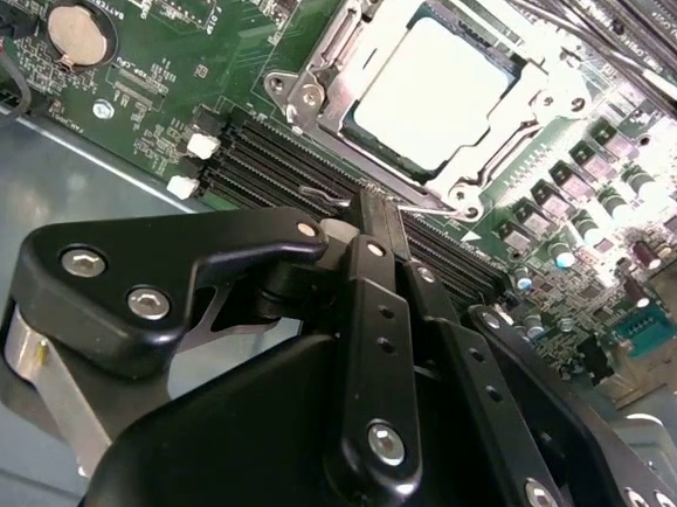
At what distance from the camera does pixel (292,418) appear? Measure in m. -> 0.069
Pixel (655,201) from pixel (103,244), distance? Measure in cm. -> 20.2
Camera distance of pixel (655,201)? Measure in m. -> 0.187
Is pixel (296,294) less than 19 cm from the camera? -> yes
